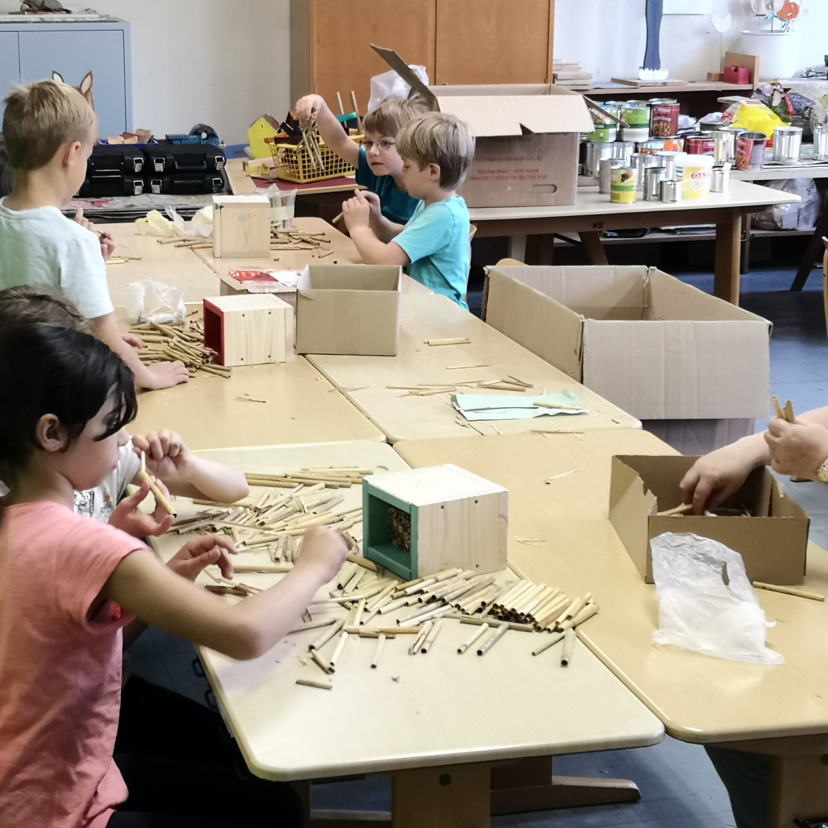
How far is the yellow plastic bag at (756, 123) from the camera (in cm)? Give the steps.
Endpoints: (738, 109), (785, 126)
True size ≈ 25.4 cm
Size in the image = √((785 - 738)² + (126 - 109)²) = 50 px
Focal length ≈ 1250 px
Depth = focal length × true size / size in the image = 1250 × 25.4 / 50 = 635.0 cm
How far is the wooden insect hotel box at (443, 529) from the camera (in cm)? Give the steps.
Endpoints: (362, 520), (508, 520)
True size ≈ 21.2 cm
Size in the image = 508 - 362 = 146 px
Depth = focal length × true size / size in the image = 1250 × 21.2 / 146 = 181.5 cm
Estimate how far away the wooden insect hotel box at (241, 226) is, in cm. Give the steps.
Endpoints: (241, 195), (241, 258)
True size ≈ 20.0 cm
Size in the image = 258 - 195 = 63 px
Depth = focal length × true size / size in the image = 1250 × 20.0 / 63 = 396.8 cm
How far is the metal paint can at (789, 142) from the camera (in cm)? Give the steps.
Endpoints: (787, 125), (787, 163)
True size ≈ 17.5 cm
Size in the image = 163 - 125 = 38 px
Depth = focal length × true size / size in the image = 1250 × 17.5 / 38 = 575.7 cm
